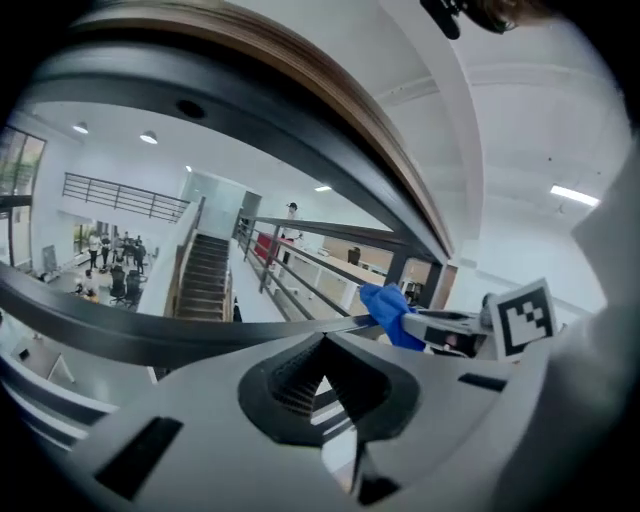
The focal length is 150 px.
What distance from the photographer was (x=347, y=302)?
3.469ft

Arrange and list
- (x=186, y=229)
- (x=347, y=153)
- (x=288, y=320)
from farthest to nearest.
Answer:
(x=186, y=229), (x=288, y=320), (x=347, y=153)

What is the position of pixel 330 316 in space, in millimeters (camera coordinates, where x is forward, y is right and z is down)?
(2006, 109, 830)

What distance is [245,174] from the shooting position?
4911mm

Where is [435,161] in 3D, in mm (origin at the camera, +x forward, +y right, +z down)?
(2455, 2412, -2043)

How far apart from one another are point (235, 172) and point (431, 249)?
6.379 metres

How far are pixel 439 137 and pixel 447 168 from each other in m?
0.836

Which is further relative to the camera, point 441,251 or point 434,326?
point 441,251

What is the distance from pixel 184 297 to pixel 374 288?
461.5 centimetres

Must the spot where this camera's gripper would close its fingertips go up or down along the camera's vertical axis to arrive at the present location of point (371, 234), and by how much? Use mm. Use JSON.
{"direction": "up", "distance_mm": 152}

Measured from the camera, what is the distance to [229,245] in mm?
4893

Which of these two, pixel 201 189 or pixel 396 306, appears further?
pixel 201 189

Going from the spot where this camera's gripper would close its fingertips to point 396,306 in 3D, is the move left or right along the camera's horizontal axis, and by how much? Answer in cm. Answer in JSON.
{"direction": "right", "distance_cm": 11.1}

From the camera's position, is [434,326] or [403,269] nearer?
[434,326]

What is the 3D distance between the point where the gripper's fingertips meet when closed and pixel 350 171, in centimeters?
15.3

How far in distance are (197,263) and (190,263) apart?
20.9 centimetres

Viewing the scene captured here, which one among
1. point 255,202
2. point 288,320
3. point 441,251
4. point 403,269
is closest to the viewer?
point 441,251

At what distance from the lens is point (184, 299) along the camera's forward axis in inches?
115.82

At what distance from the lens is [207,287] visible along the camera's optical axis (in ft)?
11.671

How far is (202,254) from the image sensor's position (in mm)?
4039

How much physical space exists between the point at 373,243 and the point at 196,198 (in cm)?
773.2

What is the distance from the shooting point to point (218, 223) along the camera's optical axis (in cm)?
601.2

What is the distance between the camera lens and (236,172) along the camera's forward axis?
471.0 centimetres

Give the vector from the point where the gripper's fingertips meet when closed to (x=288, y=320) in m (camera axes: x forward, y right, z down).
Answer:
(0.995, -0.273, 0.443)

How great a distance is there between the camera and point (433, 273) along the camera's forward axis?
1.437 feet

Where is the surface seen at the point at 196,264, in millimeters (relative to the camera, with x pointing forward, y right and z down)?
(3722, -3753, 231)
